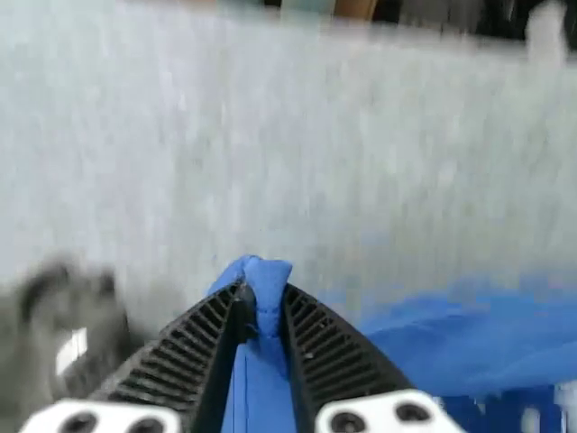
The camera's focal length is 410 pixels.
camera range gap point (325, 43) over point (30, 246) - 1.9 inches
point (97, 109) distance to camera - 10.3 inches
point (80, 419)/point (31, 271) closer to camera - point (80, 419)
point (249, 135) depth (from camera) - 10.2 inches
